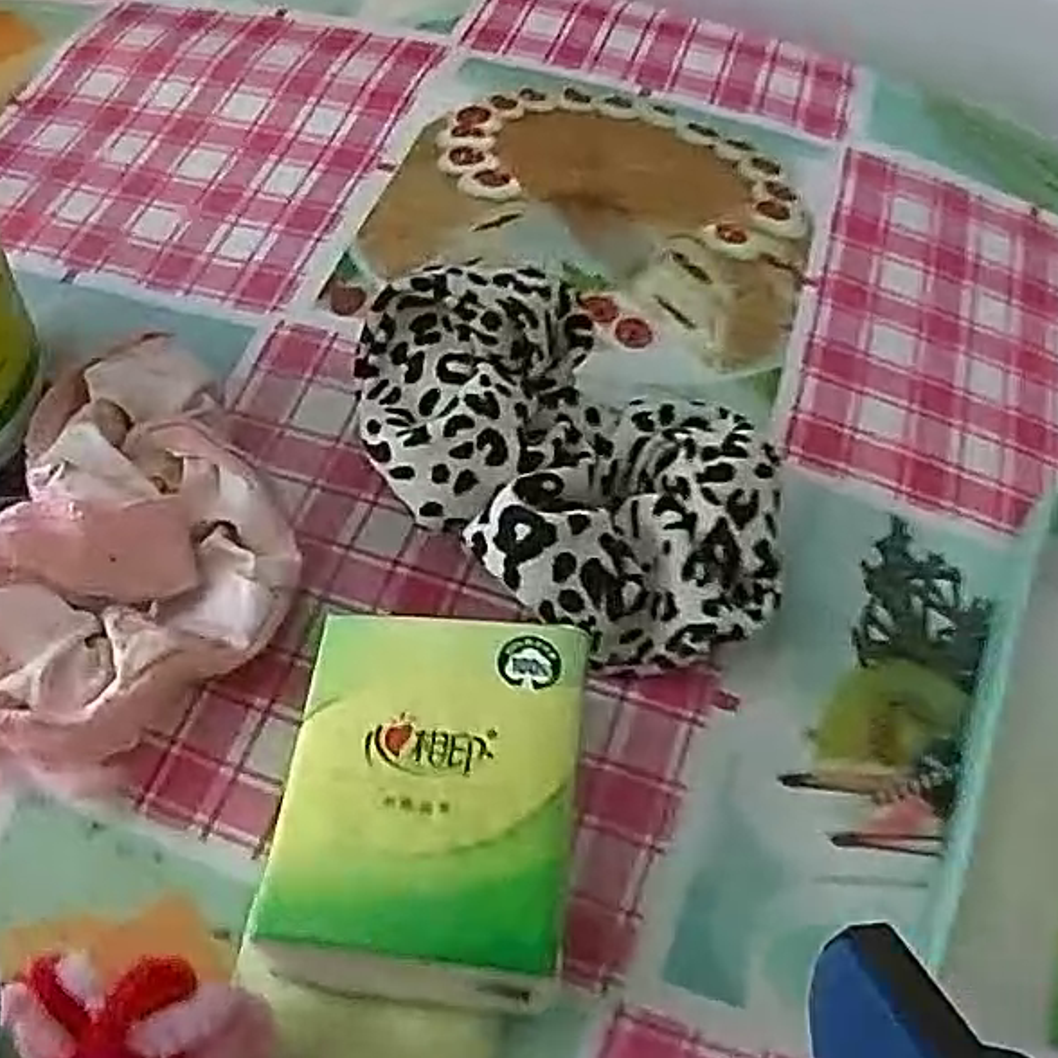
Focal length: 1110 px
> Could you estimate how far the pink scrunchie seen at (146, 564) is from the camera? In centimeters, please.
19.6 centimeters.
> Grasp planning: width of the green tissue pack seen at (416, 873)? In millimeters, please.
45 millimeters.
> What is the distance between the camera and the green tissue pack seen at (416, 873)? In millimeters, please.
161 millimeters.
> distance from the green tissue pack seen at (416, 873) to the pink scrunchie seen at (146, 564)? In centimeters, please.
7.7 centimeters.
